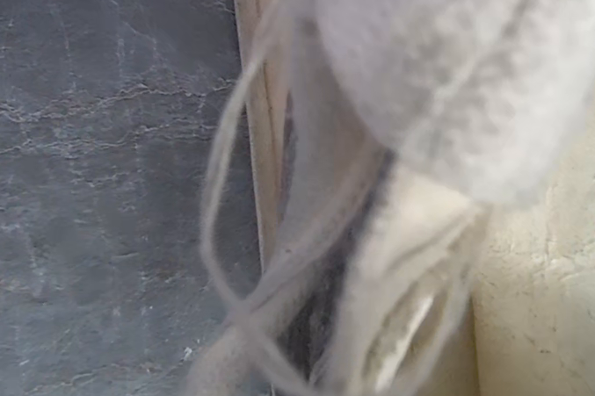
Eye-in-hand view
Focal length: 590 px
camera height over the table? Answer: It's 30.2 cm up.
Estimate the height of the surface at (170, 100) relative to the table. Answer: It's 0.0 cm up.
